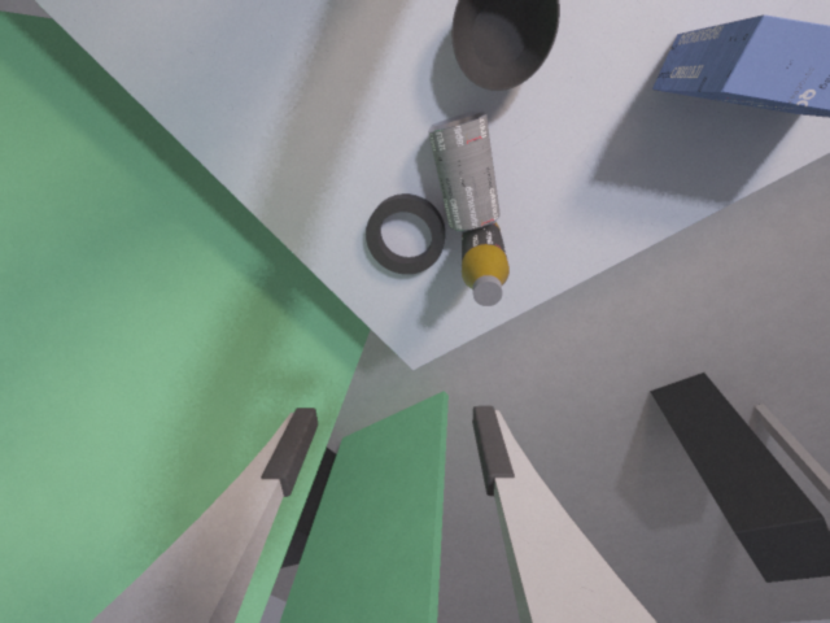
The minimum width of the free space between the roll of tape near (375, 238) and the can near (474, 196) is 0.011 m.
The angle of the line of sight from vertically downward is 35°.
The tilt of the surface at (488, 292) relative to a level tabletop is 0°.
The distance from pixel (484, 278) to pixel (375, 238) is 0.195 m.
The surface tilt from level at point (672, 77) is 90°.
